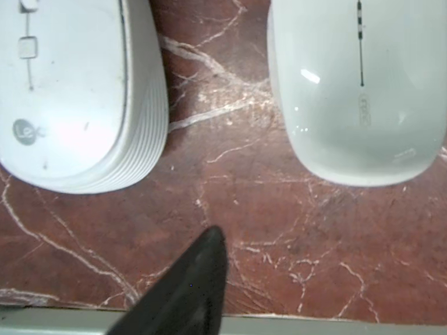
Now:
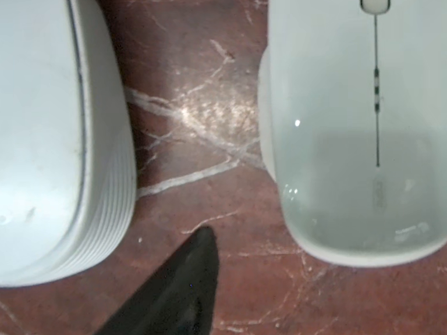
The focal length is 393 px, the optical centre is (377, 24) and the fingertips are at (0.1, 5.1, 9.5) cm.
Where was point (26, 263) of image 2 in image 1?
[83, 168]
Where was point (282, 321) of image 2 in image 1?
[293, 243]
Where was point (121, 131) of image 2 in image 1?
[155, 69]
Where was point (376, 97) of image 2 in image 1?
[359, 26]
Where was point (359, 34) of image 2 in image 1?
out of view
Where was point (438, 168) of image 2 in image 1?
[418, 93]
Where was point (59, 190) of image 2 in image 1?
[107, 109]
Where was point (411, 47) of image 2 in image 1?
out of view
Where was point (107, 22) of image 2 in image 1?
out of view
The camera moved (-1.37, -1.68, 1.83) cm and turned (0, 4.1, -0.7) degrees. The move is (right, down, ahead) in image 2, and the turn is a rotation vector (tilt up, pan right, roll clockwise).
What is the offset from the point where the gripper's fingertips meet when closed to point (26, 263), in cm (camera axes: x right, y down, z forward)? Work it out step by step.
Match in image 1: (83, 168)
Lens distortion: small
Corrected for the turn = (83, 168) rotated by (0, -4.1, 0.7) degrees = (35, 173)
Shift in y = 173 - 263 = -90 px
Pixels from centre = 173 - 24 = 149 px
Depth = (focal length × move down - pixels from centre × move ahead) / shift = (393 × (-1.68) - 149 × 1.83) / (-90) = (-660.24 - 272.67) / (-90) = -932.91 / (-90) = 10.4 cm
Right of the camera ≈ -9.3 cm
Down from the camera ≈ 5.9 cm
From the fingertips = (right, down, depth) - fingertips = (-9.3, 5.9, 10.4) - (0.1, 5.1, 9.5) = (-9.4, 0.8, 0.9) cm
Between the fingers? no
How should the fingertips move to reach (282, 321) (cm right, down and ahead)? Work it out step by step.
Match in image 1: (293, 243)
Lens distortion: small
Corrected for the turn = (293, 243) rotated by (0, -4.1, 0.7) degrees = (260, 246)
Shift in y = 246 - 321 = -75 px
Pixels from centre = 246 - 24 = 222 px
Depth = (focal length × move down - pixels from centre × move ahead) / shift = (393 × (-1.68) - 222 × 1.83) / (-75) = (-660.24 - 406.26) / (-75) = -1066.5 / (-75) = 14.2 cm
Right of the camera ≈ -3.4 cm
Down from the camera ≈ 10.0 cm
From the fingertips = (right, down, depth) - fingertips = (-3.4, 10.0, 14.2) - (0.1, 5.1, 9.5) = (-3.5, 4.9, 4.7) cm
Between the fingers? no
